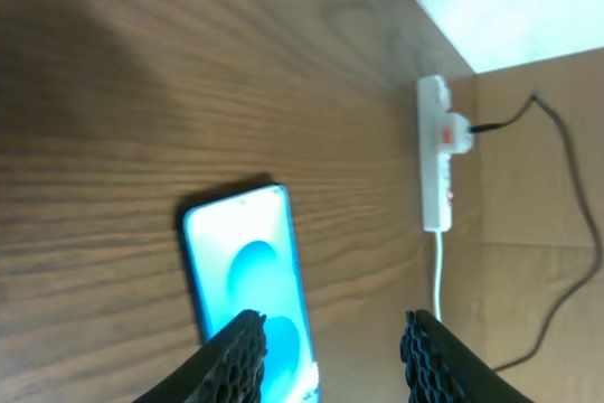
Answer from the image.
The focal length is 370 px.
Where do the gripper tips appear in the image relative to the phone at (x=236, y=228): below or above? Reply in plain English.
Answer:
The gripper tips appear below the phone at (x=236, y=228) in the image.
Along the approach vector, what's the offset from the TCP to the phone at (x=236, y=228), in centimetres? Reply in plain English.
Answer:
Ignoring sideways offset, the phone at (x=236, y=228) is ahead of the fingertips along the tool axis by 9.3 cm.
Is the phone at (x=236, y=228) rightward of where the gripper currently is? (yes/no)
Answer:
no
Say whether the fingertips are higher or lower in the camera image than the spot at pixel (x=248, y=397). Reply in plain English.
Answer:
In the camera image, the fingertips appear higher than the spot at pixel (x=248, y=397).
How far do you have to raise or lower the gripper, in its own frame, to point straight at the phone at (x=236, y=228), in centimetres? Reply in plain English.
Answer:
The up/down move of the end effector in its own frame that lines it up with the phone at (x=236, y=228) is 2.4 cm down.
